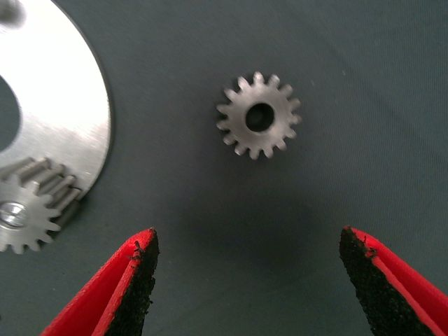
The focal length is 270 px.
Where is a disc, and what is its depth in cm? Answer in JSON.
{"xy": [66, 127], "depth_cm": 14.0}
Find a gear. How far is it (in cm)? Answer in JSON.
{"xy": [28, 210], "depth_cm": 12.4}
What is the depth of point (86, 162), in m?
0.147
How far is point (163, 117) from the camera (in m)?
0.151
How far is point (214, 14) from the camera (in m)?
0.137
